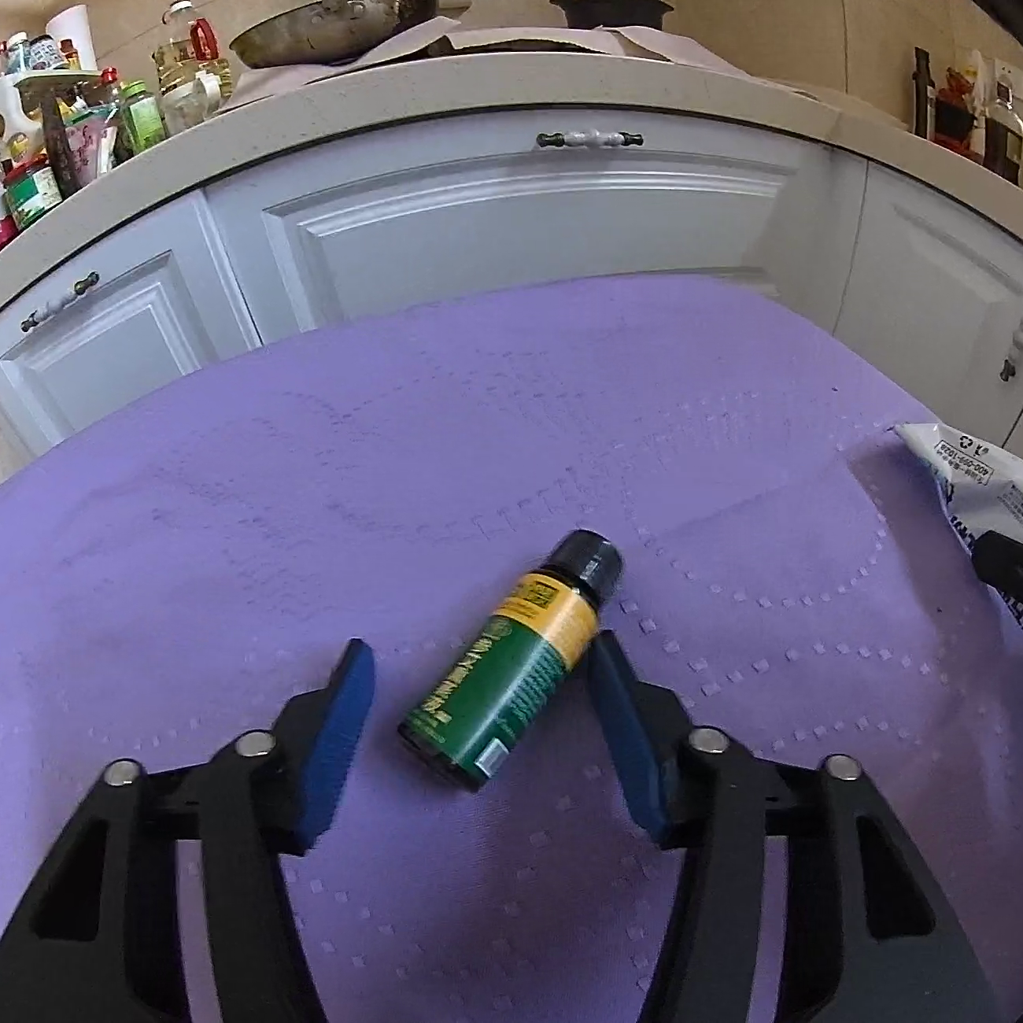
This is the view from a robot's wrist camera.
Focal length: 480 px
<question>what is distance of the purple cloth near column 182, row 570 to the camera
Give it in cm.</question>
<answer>15.4 cm</answer>
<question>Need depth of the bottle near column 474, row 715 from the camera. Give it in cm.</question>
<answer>9.4 cm</answer>
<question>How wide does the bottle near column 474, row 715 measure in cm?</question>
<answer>2.2 cm</answer>
